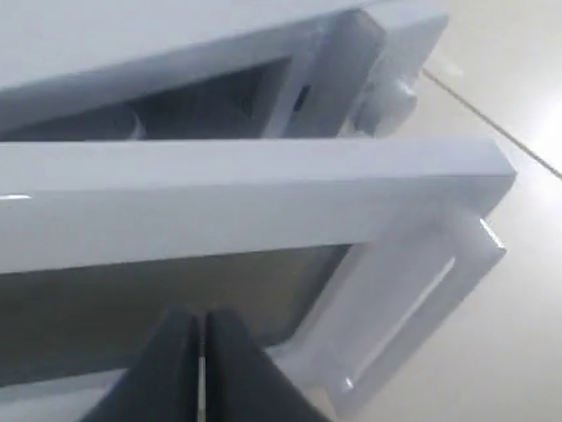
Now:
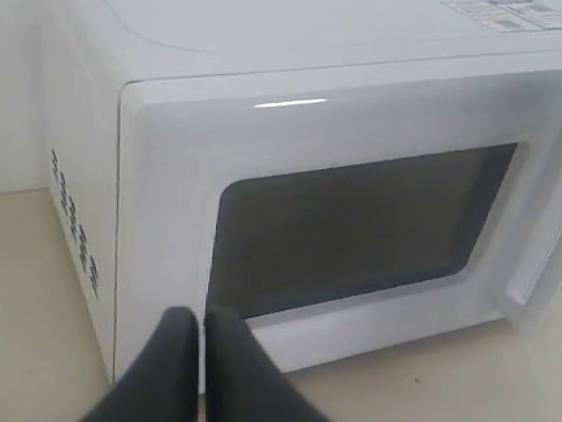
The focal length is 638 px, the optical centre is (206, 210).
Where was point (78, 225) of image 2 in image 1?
out of view
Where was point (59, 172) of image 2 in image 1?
out of view
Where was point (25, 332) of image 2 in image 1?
out of view
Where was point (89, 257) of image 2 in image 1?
out of view
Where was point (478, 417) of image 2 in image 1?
hidden
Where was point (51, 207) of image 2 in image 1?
out of view
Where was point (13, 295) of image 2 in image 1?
out of view
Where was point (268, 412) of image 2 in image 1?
on the gripper
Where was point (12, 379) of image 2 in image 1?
out of view
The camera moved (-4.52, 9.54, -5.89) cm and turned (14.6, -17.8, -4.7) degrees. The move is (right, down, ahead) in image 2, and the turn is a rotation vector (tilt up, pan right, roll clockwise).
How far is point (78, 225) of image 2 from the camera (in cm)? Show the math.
In image 1: out of view, so can't triangulate
Estimated depth ≈ 50.8 cm
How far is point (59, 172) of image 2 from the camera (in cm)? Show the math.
In image 1: out of view, so can't triangulate
Estimated depth ≈ 56.8 cm
